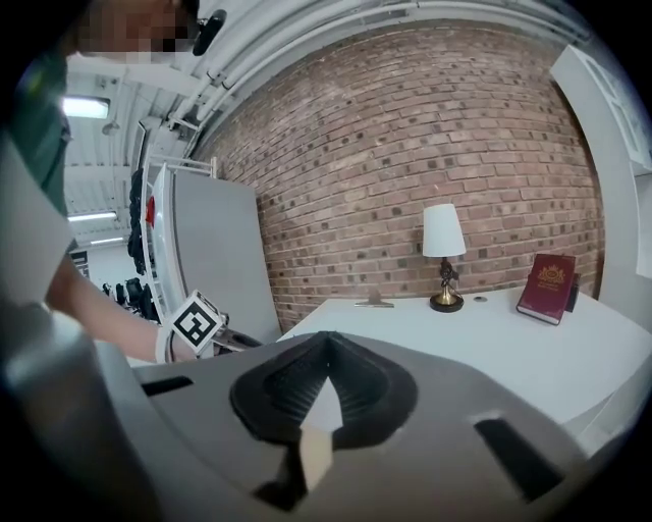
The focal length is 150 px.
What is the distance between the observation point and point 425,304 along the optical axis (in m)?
0.562

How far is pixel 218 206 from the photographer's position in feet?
2.231

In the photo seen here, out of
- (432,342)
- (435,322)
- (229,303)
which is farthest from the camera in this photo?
(229,303)

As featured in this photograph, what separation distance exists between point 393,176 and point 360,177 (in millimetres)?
159

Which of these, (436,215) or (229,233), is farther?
(229,233)

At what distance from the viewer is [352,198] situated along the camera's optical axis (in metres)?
0.719

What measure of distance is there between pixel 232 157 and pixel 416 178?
1425 millimetres

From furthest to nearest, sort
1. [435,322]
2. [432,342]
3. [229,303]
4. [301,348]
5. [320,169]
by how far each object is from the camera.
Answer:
[320,169]
[229,303]
[435,322]
[432,342]
[301,348]

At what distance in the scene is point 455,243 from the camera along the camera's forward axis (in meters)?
0.416

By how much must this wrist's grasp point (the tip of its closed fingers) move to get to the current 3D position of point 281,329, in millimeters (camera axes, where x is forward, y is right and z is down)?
(983, -344, 509)

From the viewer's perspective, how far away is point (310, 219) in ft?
2.754

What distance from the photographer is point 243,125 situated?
992mm

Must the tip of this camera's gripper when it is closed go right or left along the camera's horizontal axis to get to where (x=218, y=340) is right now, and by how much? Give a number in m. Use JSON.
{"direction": "left", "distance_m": 0.167}

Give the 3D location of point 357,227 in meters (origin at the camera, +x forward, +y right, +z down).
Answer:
(0.733, 0.144, -0.140)

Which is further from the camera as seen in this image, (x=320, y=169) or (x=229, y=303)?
(x=320, y=169)

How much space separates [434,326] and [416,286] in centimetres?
26.3

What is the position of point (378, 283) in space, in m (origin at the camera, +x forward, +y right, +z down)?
(0.727, 0.251, 0.134)

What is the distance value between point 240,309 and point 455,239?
39.67 inches

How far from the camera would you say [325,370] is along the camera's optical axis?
9.8 cm

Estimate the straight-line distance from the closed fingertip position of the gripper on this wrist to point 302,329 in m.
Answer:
0.527

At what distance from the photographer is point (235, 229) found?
772mm

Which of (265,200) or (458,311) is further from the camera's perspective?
(265,200)

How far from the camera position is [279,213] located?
930 millimetres

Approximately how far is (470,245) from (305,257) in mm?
833

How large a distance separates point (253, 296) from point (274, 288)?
226mm

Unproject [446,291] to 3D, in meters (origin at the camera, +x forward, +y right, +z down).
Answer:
(0.491, 0.452, 0.131)

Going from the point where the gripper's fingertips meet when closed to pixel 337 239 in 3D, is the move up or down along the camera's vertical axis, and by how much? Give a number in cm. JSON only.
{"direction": "up", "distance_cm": 14.4}
